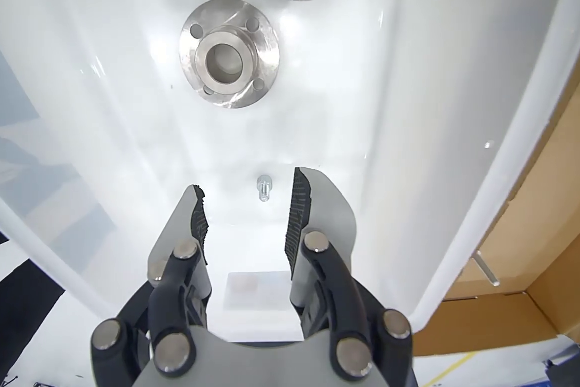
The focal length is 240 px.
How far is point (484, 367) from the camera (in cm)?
280.1
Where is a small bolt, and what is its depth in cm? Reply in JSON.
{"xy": [262, 188], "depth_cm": 19.4}
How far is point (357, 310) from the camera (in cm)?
6.7
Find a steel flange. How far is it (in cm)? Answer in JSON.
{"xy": [229, 53], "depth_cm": 12.5}
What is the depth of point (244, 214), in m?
0.223
